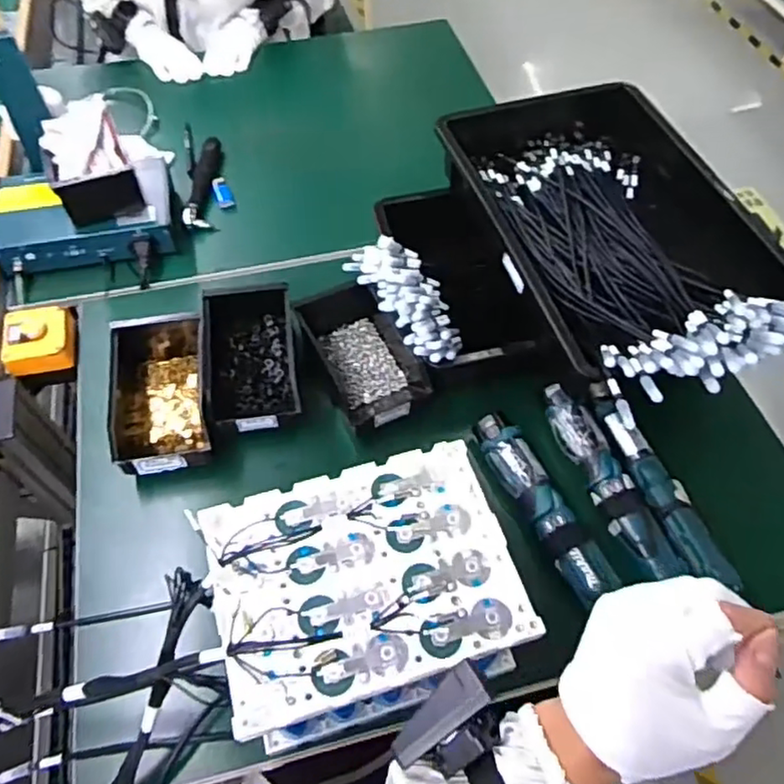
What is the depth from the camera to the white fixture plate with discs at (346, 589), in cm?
50.4
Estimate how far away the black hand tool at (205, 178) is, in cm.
98.3
